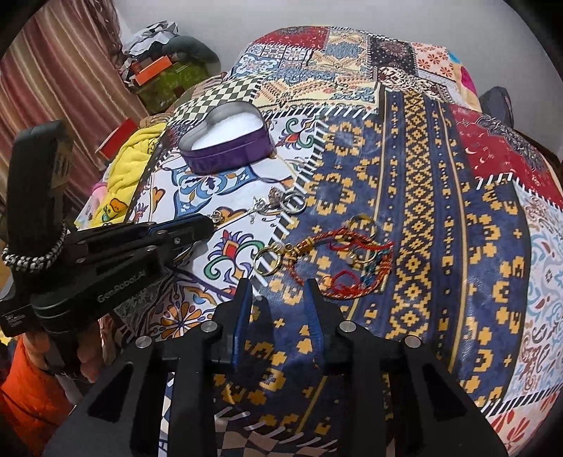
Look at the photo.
How far is it from the surface at (x=328, y=158) over to the patchwork bedspread at pixel (x=439, y=210)? Use millimeters.
113
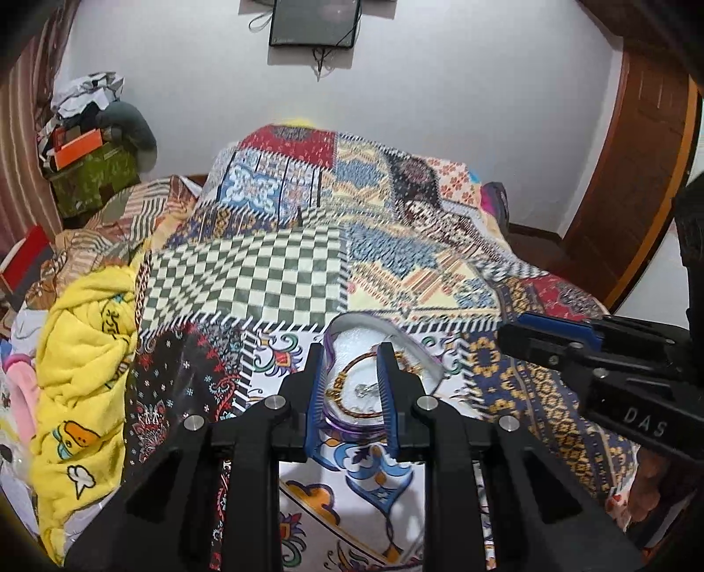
How far is it from the patchwork bedspread at pixel (x=308, y=273) over to the surface at (x=395, y=137)? Use millimeters.
1320
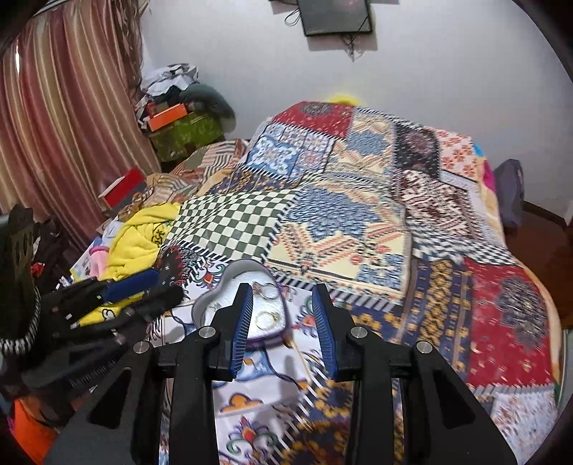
How far is it from the tin at pixel (x=266, y=331) over to the thin stick at pixel (x=301, y=357)? Use millimeters.
45
